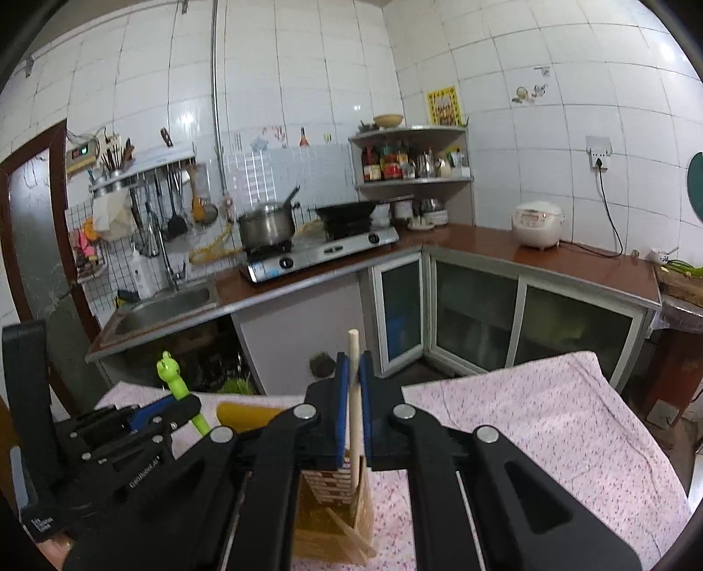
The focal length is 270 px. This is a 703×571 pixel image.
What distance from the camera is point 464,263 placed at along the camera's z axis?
111.4cm

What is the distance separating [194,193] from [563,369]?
1.51 metres

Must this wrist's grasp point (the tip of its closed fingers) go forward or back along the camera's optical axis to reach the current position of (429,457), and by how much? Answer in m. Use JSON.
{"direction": "back", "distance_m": 0.073}

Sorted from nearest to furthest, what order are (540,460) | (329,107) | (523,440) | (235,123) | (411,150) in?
(540,460), (523,440), (235,123), (329,107), (411,150)

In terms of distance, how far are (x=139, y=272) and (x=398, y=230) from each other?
1507 mm

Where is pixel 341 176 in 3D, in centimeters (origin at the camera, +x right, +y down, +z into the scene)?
(-6.8, -70.9, 161.7)

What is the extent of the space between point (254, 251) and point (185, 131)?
0.80m

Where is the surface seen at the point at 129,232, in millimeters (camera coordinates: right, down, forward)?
(-1083, -272, 962)

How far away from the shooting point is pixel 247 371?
1200 millimetres

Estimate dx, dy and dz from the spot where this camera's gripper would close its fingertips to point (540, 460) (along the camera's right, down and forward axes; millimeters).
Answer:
(243, 186, 104)

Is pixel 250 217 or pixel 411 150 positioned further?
pixel 411 150

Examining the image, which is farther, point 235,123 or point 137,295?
point 235,123

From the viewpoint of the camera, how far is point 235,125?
1.17m

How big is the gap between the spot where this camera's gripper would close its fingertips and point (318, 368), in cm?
114.4

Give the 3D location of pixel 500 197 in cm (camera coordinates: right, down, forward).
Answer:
(88.6, -54.2, 137.9)

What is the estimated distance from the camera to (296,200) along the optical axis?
4.882 ft

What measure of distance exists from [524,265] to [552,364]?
0.59 m

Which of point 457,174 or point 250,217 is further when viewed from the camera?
point 457,174

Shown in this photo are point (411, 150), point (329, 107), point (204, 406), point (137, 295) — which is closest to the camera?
point (204, 406)

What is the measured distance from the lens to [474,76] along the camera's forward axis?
1.15 metres

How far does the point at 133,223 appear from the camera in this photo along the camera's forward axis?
0.99 m

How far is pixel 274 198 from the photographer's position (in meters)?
1.42

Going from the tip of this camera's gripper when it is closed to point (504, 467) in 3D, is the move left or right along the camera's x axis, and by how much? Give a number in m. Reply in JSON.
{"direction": "right", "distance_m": 0.039}

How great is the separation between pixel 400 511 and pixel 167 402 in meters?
0.27

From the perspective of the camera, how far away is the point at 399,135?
1.48 m

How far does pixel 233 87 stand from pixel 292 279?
1.17 m

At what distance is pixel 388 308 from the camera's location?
128.5cm
